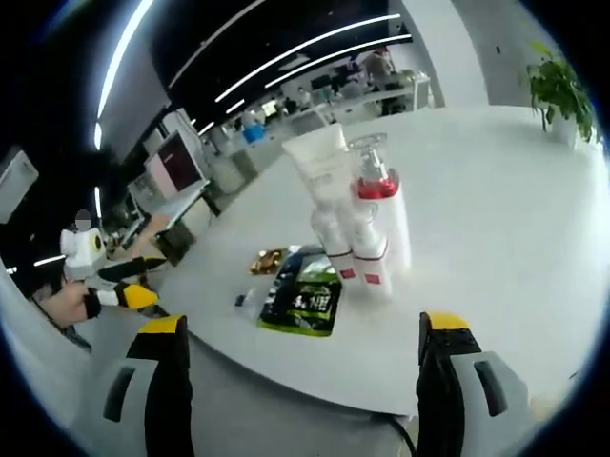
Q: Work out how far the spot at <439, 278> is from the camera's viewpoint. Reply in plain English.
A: The spot at <439, 278> has a depth from the camera of 7.6 in.
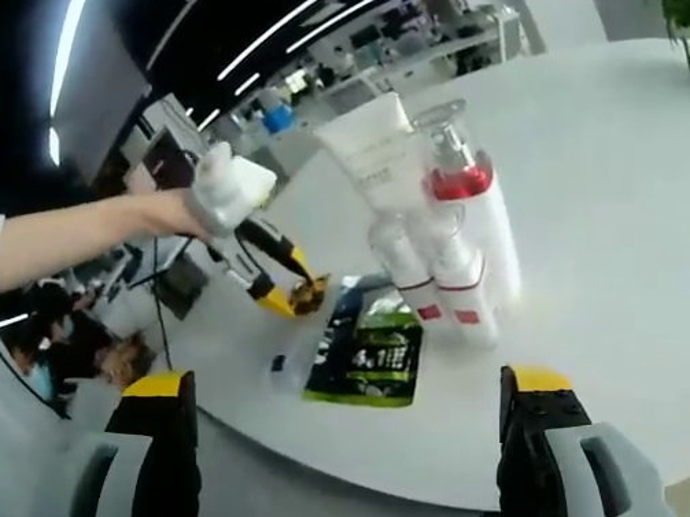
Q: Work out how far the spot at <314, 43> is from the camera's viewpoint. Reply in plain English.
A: The spot at <314, 43> has a depth from the camera of 143.2 in.
